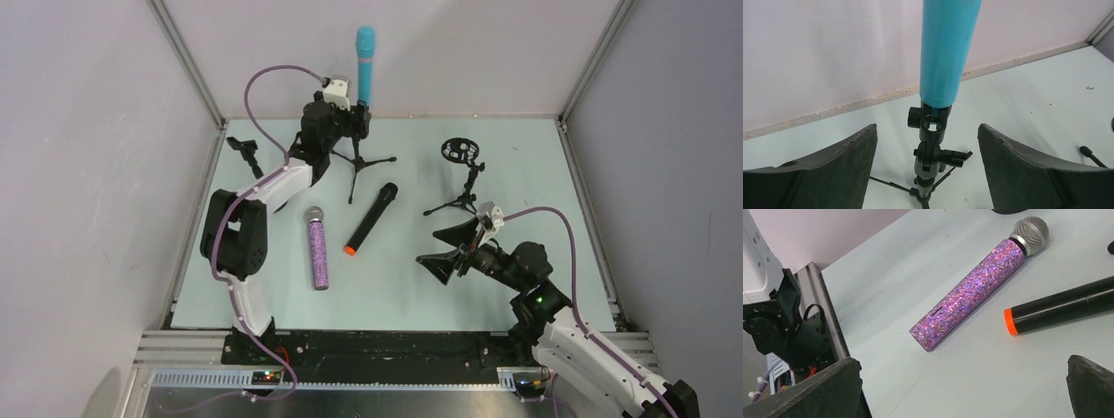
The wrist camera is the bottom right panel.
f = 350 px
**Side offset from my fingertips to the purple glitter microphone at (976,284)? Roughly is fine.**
Approximately 15 millimeters right.

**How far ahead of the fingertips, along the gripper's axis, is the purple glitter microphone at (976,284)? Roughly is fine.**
247 millimeters more.

